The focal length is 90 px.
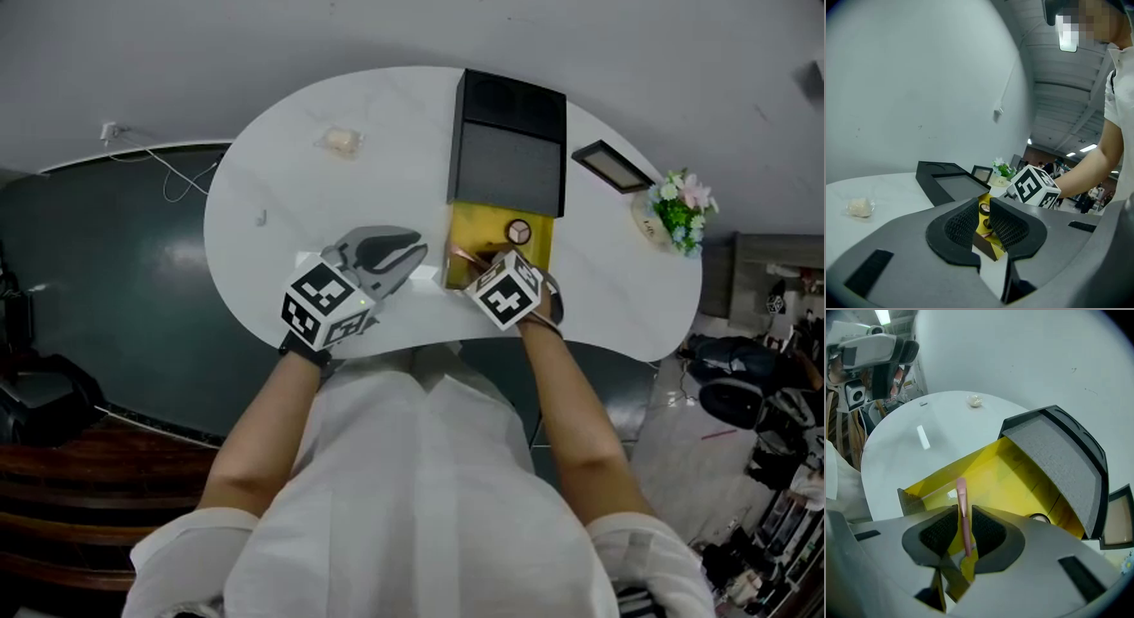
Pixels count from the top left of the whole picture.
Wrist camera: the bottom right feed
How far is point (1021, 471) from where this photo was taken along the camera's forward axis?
0.160m

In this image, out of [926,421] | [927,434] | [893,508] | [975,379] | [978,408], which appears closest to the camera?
[893,508]

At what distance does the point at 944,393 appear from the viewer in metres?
0.351

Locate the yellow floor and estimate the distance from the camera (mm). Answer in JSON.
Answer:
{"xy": [1014, 478], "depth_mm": 153}

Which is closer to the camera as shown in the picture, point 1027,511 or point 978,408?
point 1027,511

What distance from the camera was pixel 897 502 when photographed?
0.361 feet

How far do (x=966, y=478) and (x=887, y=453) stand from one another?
21.2 cm

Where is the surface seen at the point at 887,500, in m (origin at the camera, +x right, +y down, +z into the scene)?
(-0.162, 0.068, 0.107)

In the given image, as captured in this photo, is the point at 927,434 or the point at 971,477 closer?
the point at 971,477

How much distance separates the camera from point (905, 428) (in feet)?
0.669

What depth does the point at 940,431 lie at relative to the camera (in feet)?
0.673

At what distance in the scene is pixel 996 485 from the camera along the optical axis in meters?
0.144

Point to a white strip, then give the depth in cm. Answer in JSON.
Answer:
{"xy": [923, 437], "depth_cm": 19.0}

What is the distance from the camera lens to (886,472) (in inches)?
5.17

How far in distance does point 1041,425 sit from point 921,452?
0.245m

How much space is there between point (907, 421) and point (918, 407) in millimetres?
103

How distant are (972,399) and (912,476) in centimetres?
27.9

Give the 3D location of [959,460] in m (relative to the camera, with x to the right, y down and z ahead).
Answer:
(-0.026, -0.004, 0.110)

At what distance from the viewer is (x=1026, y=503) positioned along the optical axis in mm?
133

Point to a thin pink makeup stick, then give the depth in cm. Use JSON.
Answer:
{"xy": [962, 502], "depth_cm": 12.9}
